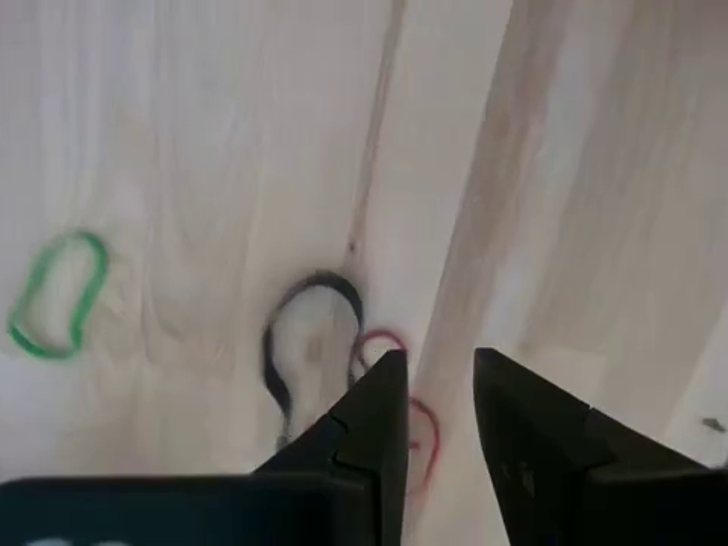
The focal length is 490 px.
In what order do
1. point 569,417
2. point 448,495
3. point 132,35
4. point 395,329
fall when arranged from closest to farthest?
point 569,417 < point 132,35 < point 395,329 < point 448,495

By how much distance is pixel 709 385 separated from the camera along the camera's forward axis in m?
0.247

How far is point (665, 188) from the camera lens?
215mm

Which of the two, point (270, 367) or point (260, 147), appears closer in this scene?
point (260, 147)

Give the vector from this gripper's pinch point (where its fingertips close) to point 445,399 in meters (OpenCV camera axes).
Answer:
(0.026, 0.046, 0.145)

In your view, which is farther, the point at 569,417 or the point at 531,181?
the point at 531,181

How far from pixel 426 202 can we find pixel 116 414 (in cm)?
19.4

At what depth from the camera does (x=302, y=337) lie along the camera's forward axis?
0.802ft

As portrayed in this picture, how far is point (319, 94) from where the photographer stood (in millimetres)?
208

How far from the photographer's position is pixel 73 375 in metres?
0.254

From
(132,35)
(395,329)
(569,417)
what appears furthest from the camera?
(395,329)

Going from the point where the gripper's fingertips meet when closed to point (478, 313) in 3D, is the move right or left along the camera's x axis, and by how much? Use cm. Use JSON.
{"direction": "right", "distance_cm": 4.0}

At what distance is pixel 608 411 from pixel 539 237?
108 millimetres

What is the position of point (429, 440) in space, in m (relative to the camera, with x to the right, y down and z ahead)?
(0.036, 0.090, 0.262)

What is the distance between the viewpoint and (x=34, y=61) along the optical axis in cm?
20.8

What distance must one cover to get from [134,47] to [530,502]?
218mm

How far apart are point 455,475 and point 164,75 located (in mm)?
244

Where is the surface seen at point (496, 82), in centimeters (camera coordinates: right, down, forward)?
(5.6, -8.0, 20.4)

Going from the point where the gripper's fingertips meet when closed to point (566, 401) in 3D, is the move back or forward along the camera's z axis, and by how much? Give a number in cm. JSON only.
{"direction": "back", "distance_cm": 3.3}

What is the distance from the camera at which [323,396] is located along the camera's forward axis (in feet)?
0.836

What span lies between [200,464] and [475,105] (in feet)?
0.758

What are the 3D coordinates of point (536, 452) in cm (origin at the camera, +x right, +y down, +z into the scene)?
(2.5, 2.6, 7.0)

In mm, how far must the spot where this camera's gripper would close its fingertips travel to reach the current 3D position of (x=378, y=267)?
126

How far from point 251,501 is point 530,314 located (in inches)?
8.71

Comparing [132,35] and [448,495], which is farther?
[448,495]

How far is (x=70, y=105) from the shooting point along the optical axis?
213mm

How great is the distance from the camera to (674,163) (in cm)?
21.2
